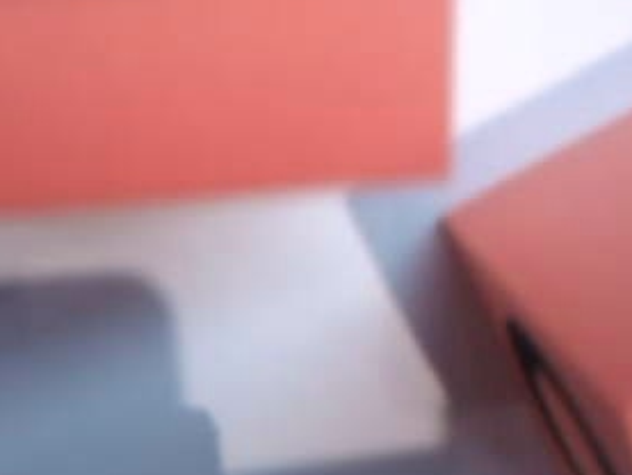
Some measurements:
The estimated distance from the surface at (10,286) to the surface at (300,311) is 34 mm.
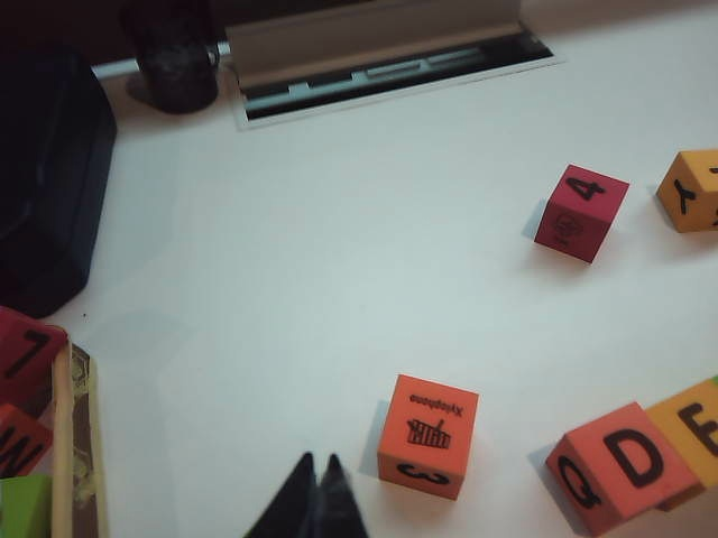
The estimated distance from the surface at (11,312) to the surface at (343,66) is 460 mm.
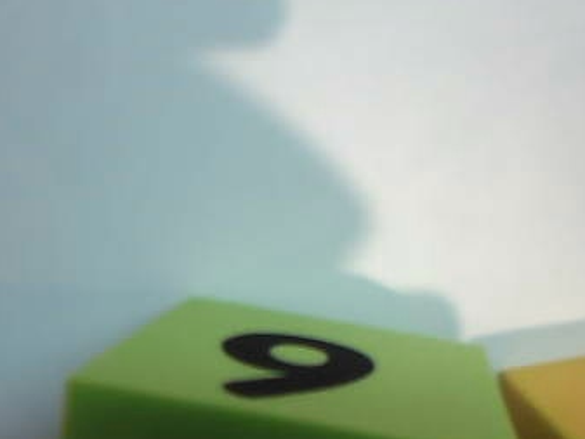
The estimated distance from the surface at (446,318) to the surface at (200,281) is 44 mm.
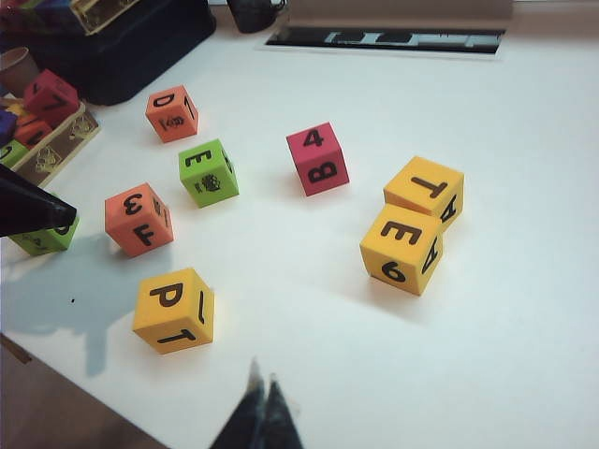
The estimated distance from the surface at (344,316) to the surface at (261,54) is 509 mm.
